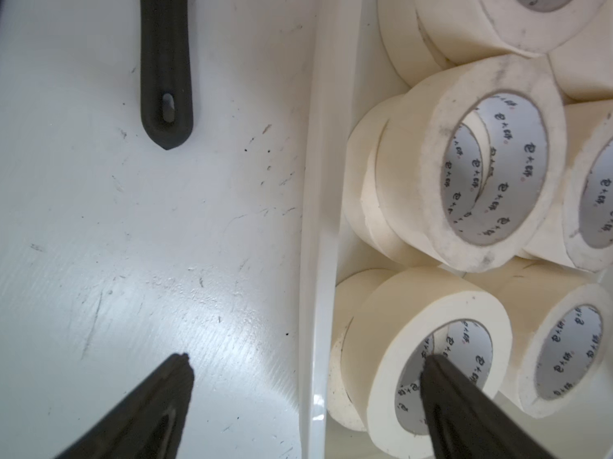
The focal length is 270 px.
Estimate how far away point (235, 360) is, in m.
0.21
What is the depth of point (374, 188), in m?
0.17
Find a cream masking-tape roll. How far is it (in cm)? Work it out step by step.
Position in the image: (427, 313)
Edges: (358, 414), (486, 292)
Apparent span = sqrt((486 - 358)^2 + (414 - 292)^2) = 177 px
Actual span: about 10.4 cm
Distance = focal length * actual span / apparent span = 270 * 10.4 / 177 = 15.9 cm
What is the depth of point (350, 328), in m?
0.18
